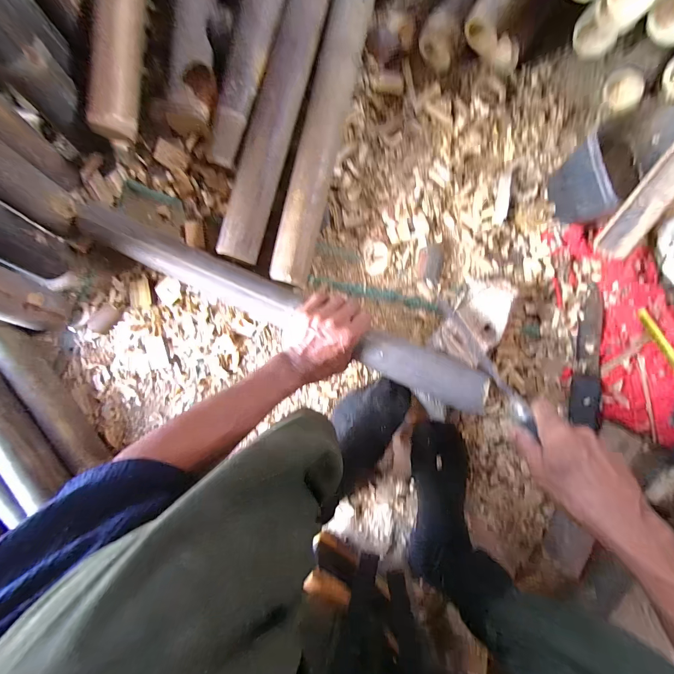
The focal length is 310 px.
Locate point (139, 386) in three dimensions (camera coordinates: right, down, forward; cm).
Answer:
(-33.7, 8.4, 53.7)

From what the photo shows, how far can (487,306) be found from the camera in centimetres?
46.0

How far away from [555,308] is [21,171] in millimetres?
804

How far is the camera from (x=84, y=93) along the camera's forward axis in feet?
1.52

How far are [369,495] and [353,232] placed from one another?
43.6cm

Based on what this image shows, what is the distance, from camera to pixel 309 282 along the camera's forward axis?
52.1 centimetres

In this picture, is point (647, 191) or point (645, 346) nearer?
point (647, 191)

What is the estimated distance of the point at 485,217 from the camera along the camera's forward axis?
49.4 cm

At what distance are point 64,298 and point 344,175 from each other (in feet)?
1.72

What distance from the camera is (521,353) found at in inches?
19.37

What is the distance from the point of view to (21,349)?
0.51m

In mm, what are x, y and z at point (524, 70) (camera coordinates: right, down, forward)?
(301, -427, 505)

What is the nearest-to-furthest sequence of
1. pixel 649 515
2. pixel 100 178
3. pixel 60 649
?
pixel 60 649
pixel 649 515
pixel 100 178

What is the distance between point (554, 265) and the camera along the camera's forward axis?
489 mm

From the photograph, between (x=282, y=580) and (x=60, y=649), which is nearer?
(x=60, y=649)

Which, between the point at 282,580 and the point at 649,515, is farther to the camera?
the point at 649,515

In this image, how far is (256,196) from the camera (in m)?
0.47

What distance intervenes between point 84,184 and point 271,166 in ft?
1.11

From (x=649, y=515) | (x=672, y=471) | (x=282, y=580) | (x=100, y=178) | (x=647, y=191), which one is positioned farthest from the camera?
(x=100, y=178)

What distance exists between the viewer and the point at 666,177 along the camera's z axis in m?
0.36

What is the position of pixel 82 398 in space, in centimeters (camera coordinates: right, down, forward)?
(-43.2, 10.5, 53.3)

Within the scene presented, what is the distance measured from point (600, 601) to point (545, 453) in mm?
363

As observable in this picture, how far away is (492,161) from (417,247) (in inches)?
7.20
